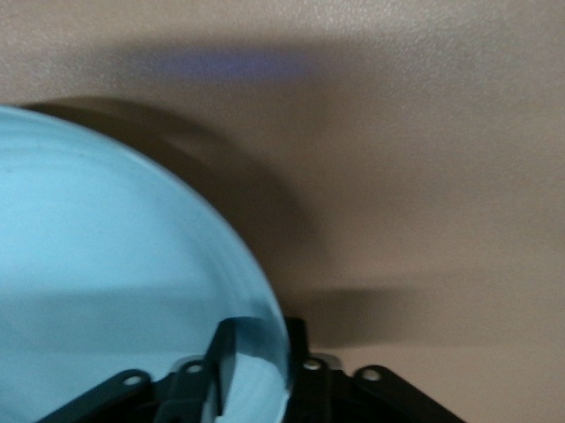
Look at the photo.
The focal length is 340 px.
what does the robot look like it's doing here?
gripping the rim of a dish
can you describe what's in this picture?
a black gripper has its two fingers at the edge of a round light blue dish, over a plain beige-brown surface with some soft shadows.
In this photo, does the point at (393, 137) lie less than 0.092 m from the point the shot was taken from? Write 1 for yes and 0 for no.
0
Compute the depth of the point at (192, 344) in camera coordinates.
0.157 m
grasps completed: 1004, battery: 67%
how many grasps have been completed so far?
1004 grasps
Depth to the light blue plate located at (106, 265), please.
0.144 m
What's the range from the camera to the point at (321, 241)?
0.145 m
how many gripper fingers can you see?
there are two gripper fingers in view.
